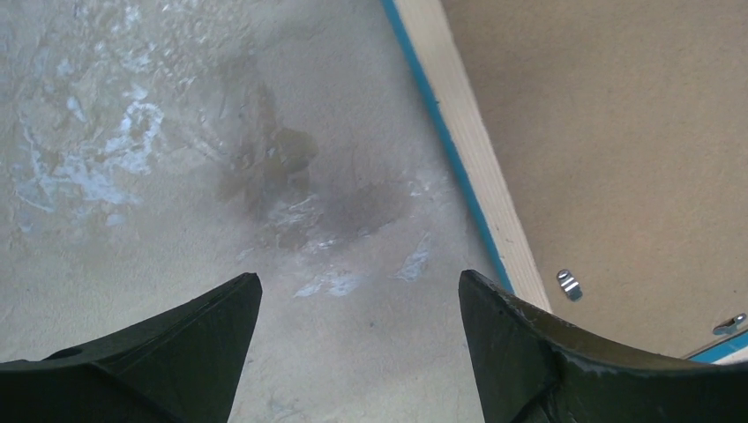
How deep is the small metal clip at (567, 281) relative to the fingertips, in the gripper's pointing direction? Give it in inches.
about 1.1in
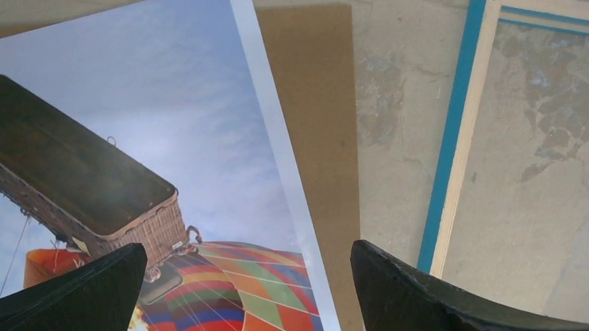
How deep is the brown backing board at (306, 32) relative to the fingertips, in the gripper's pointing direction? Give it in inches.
about 7.8in
